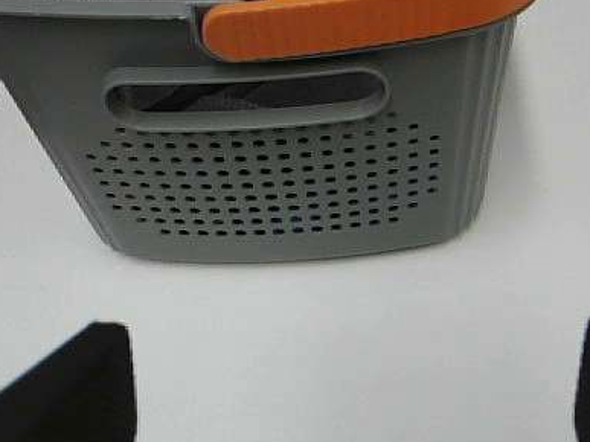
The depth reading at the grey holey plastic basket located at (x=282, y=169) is 362 millimeters.
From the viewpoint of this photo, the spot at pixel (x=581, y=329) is 388 millimeters away.
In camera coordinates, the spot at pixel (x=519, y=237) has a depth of 428 millimeters.
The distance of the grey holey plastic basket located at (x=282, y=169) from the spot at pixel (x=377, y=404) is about 125 millimeters.
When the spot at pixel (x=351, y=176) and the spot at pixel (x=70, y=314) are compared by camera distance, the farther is the spot at pixel (x=70, y=314).
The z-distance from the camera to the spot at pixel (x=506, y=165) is 461 millimeters.
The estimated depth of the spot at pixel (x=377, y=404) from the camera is 377 millimeters.
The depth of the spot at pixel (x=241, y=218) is 392 millimeters.
